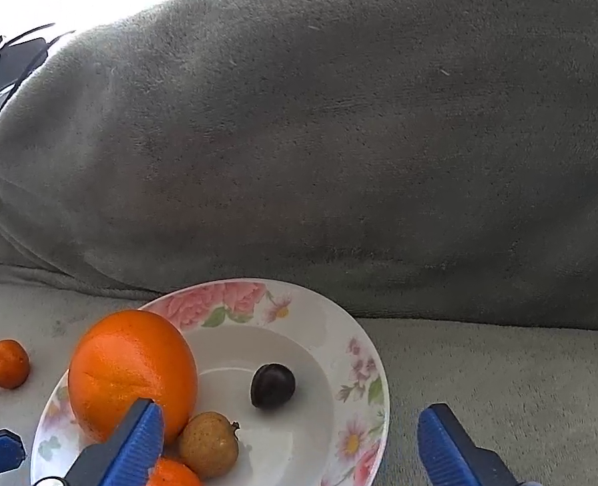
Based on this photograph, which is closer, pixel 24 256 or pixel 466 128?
pixel 466 128

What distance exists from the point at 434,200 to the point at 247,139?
0.299 ft

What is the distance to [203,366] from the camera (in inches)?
8.48

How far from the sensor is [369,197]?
19.5cm

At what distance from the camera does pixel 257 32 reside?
6.22 inches

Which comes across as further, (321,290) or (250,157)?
(321,290)

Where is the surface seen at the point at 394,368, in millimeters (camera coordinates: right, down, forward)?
(50, 64, 201)

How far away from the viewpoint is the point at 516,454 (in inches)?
5.66

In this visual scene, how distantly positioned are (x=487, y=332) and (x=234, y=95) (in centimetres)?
17.8

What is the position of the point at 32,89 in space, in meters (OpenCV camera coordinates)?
(-0.153, -0.096, 0.192)

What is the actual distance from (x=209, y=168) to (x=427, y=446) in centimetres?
16.2

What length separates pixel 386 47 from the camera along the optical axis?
14.9cm

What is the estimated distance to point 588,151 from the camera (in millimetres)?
139

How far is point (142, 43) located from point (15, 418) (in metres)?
0.251

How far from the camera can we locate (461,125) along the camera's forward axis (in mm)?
157

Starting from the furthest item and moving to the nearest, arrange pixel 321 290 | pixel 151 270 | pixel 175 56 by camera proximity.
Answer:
1. pixel 151 270
2. pixel 321 290
3. pixel 175 56

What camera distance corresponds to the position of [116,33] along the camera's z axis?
0.176 meters

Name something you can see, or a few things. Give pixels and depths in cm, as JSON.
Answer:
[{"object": "plate", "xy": [352, 446], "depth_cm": 14.4}, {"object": "grey blanket-covered backrest", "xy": [419, 145], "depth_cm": 17.0}]
